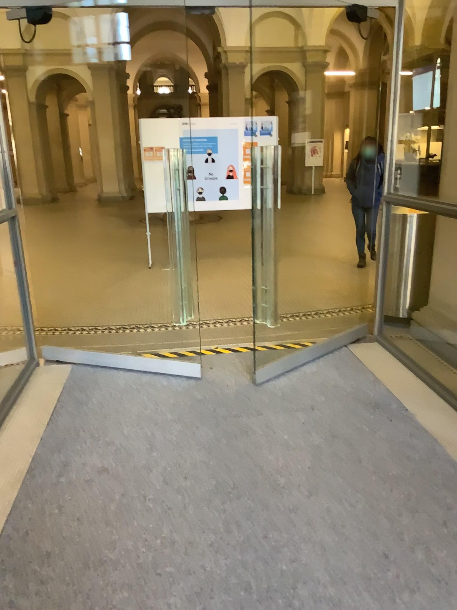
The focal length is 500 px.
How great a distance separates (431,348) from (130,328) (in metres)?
2.47

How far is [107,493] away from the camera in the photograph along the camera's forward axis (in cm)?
232

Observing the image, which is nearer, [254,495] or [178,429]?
[254,495]

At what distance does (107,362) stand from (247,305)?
5.50ft

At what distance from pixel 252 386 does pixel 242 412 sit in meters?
0.36

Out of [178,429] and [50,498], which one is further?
[178,429]

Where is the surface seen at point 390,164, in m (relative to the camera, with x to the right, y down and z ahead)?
(1.22, -1.00, 3.77)

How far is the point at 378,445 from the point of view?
2.63 metres

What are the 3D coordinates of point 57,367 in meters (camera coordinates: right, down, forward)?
(-1.26, 0.51, 3.73)

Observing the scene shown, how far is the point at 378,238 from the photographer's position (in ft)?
12.8

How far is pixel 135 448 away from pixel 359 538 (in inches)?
48.2

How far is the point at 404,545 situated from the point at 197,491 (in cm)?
91

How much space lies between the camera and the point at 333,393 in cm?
322

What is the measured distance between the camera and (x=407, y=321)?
4.42m

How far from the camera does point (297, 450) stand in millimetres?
2623

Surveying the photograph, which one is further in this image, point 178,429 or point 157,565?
point 178,429

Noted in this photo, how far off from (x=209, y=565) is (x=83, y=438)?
1154 mm

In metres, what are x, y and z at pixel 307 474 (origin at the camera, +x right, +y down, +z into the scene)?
(0.38, 0.85, 2.43)

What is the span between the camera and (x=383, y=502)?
221cm

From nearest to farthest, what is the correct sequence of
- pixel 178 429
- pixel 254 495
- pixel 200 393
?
pixel 254 495
pixel 178 429
pixel 200 393

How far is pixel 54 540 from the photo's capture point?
2041mm

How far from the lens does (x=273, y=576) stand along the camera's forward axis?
6.05 ft

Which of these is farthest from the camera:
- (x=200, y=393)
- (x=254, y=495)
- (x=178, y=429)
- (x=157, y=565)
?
(x=200, y=393)
